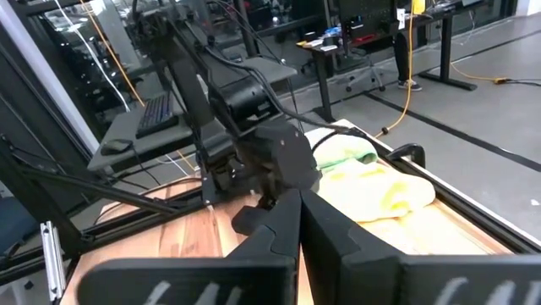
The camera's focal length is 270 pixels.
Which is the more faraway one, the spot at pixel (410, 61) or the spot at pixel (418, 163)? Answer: Farther: the spot at pixel (410, 61)
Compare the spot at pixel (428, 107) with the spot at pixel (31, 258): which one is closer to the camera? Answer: Pretty sure it's the spot at pixel (31, 258).
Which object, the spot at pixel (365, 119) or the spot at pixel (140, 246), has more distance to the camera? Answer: The spot at pixel (365, 119) is further away.
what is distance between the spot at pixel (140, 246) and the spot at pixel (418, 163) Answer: Around 0.64 metres, point to point.
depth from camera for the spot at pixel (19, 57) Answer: Roughly 2.45 metres.
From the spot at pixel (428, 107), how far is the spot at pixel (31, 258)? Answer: Close to 2.78 metres.
